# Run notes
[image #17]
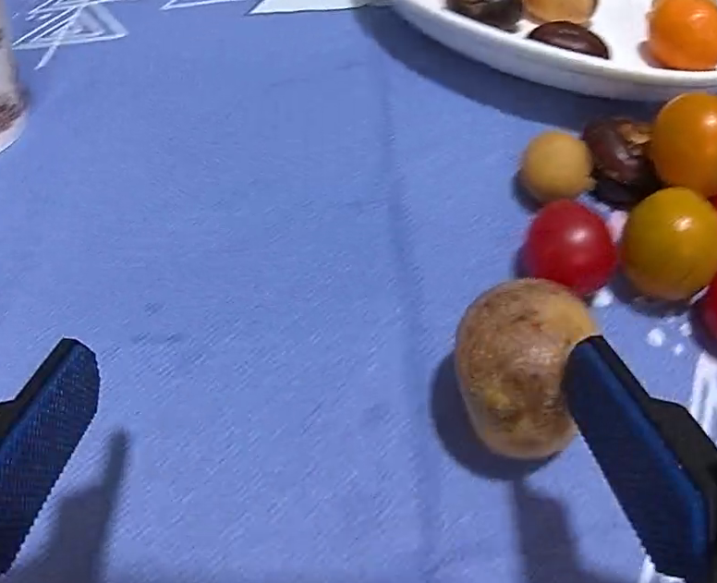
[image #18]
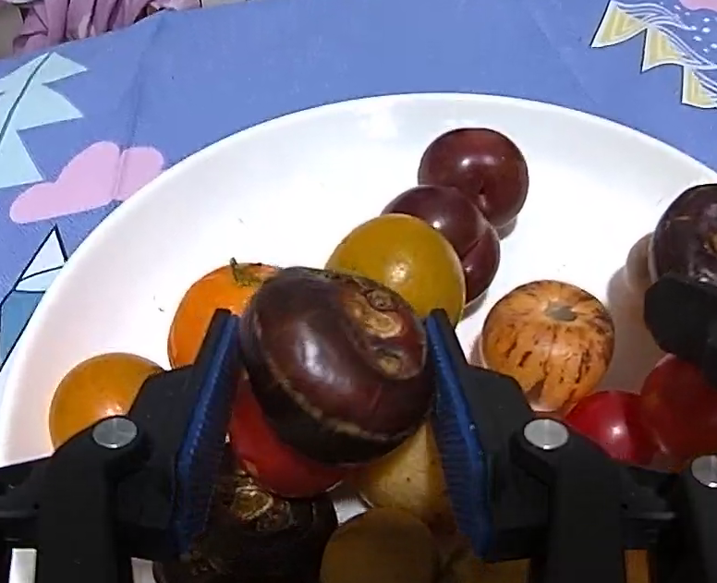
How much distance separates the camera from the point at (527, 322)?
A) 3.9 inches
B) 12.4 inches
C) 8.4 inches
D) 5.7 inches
D) 5.7 inches

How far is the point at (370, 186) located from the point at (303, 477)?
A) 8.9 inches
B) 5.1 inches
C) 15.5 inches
B) 5.1 inches

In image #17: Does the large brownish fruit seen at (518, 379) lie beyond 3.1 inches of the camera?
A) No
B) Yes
B) Yes

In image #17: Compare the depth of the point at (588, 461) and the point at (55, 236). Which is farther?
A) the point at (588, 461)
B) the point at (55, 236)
B) the point at (55, 236)

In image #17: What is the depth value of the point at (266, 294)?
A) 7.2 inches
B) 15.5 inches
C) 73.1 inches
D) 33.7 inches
A) 7.2 inches

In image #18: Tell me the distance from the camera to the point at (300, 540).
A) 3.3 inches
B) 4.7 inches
B) 4.7 inches

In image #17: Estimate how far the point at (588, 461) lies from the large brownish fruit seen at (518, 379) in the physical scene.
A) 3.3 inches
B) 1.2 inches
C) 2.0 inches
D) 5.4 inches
C) 2.0 inches

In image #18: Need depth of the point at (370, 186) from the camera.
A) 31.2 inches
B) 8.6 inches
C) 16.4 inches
B) 8.6 inches

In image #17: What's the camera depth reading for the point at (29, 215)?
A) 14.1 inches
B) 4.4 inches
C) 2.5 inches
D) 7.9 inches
D) 7.9 inches

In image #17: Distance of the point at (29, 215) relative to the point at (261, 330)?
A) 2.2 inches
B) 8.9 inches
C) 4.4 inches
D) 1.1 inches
C) 4.4 inches

